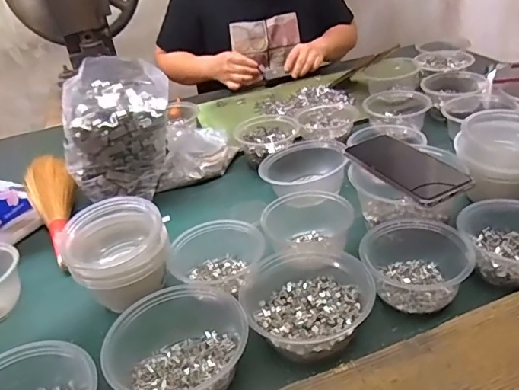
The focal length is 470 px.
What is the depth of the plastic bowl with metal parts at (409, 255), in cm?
53.7
